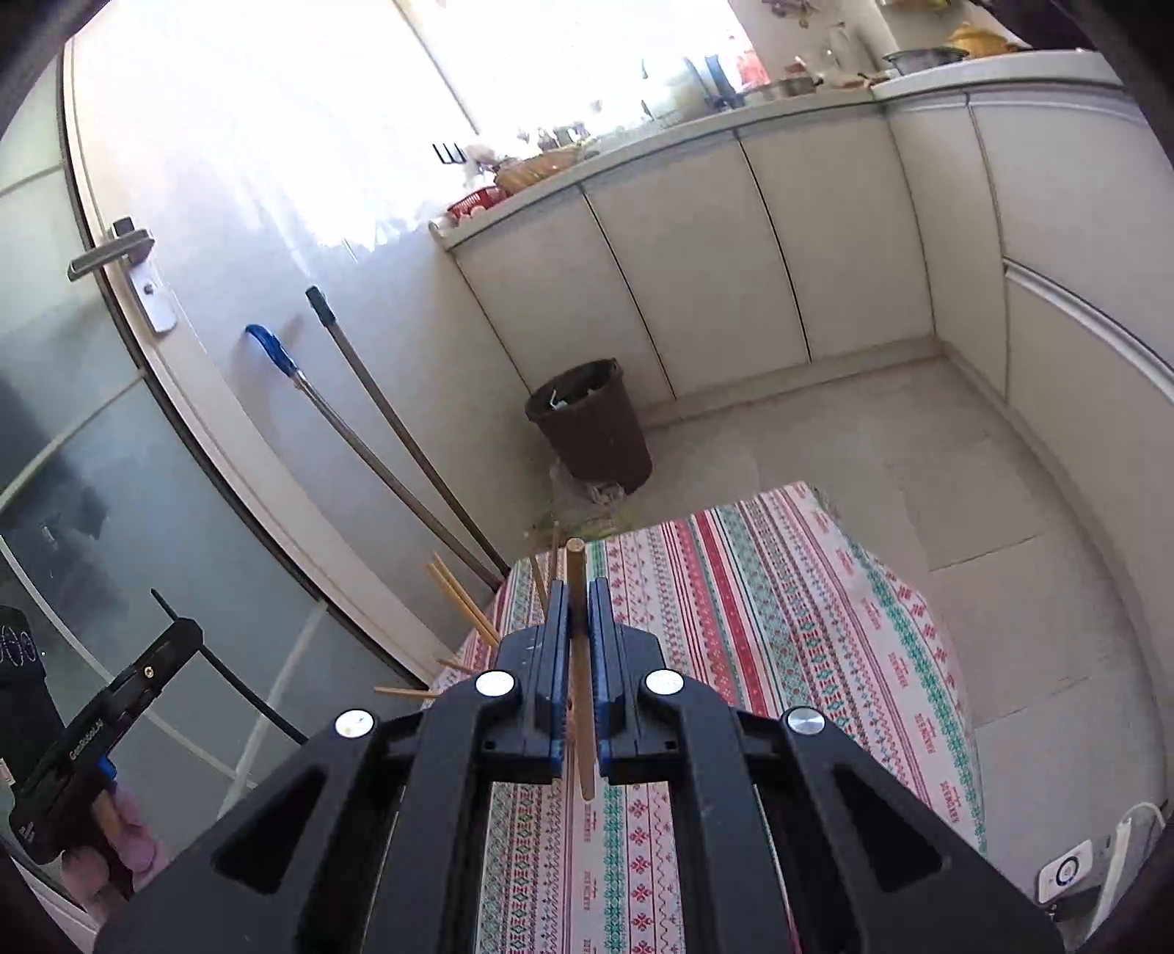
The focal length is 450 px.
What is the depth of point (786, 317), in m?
1.032
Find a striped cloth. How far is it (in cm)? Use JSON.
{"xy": [760, 597], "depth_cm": 45.1}
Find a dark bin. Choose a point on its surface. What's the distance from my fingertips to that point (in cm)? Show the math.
Where the fingertips would meet: at (583, 609), depth ≈ 12.9 cm
Dark bin: at (596, 435), depth ≈ 105.9 cm
Forward = object depth − fingertip depth = 105.9 − 12.9 = 93.0 cm
Right of the fingertips ≈ 4.0 cm
Down from the fingertips ≈ -15.3 cm
Straight-line distance = √(forward² + right² + down²) = √(93.0² + 4.0² + (-15.3)²) = 94.3 cm
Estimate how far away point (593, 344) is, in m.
1.203
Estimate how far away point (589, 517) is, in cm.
110.9
